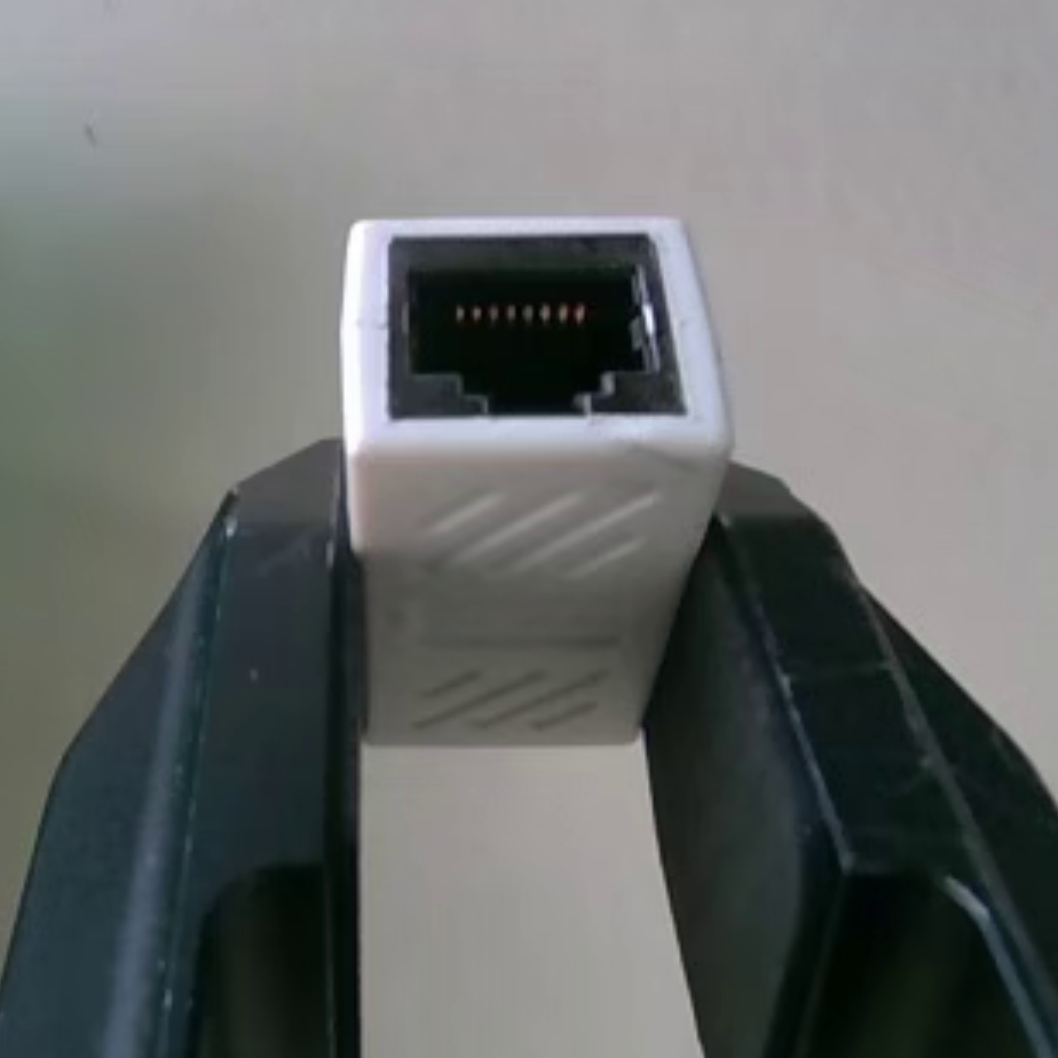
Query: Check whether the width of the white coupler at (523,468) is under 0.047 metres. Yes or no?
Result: Yes.
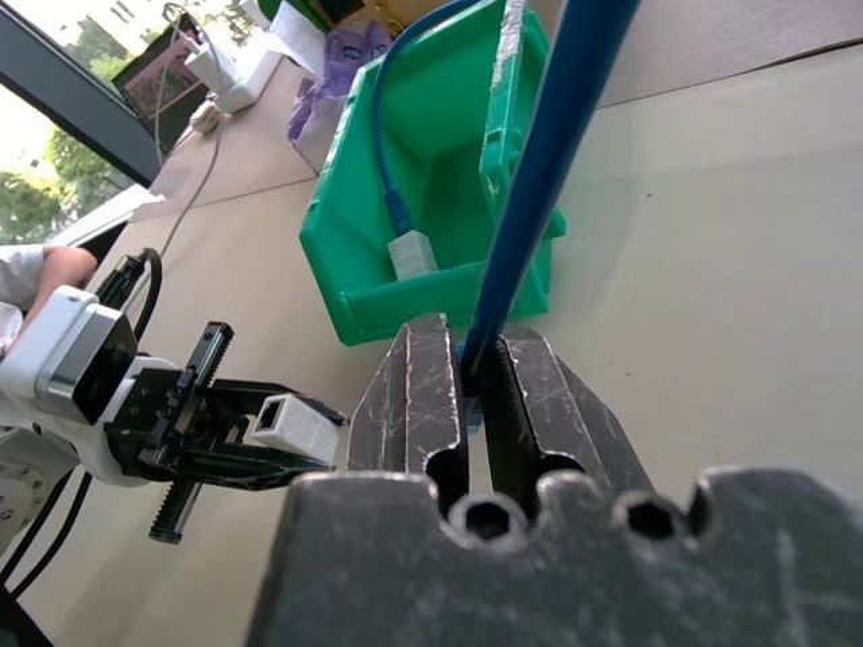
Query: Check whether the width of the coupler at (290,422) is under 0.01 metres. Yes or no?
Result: No.
